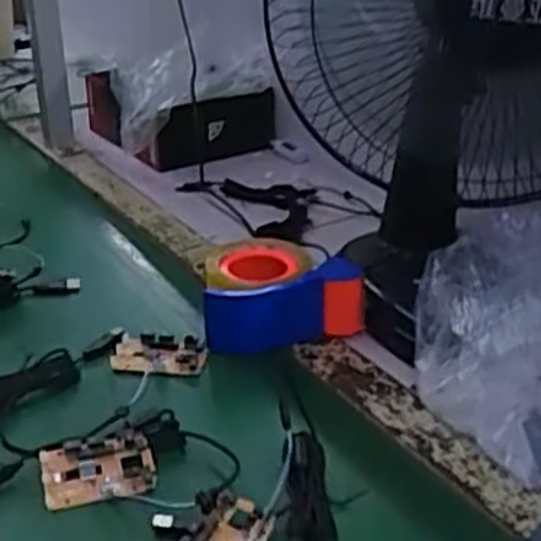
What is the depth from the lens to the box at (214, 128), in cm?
118.9
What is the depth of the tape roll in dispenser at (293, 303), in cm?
80.6
